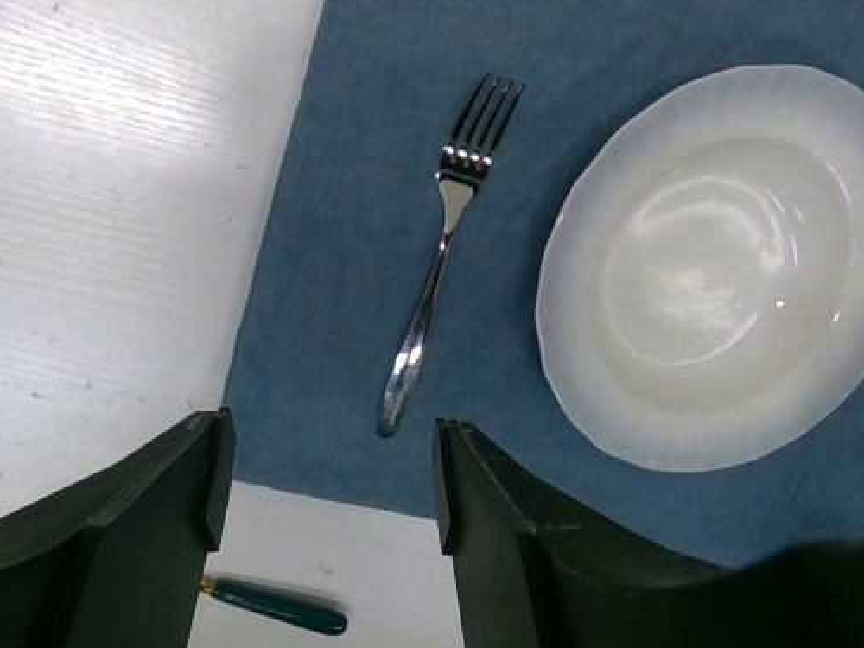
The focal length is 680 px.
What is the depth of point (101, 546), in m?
0.083
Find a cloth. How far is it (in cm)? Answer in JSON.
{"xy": [600, 19], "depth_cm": 31.6}
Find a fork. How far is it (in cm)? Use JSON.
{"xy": [469, 149], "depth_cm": 32.9}
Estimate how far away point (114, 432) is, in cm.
35.5
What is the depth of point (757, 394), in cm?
37.7
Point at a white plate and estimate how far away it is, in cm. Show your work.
Position in the image: (723, 292)
Edge pixels: (722, 71), (722, 465)
Apparent size = 465 - 71 = 394 px
Physical size: about 20.5 cm
Distance from the camera = focal length * physical size / apparent size = 680 * 20.5 / 394 = 35.4 cm
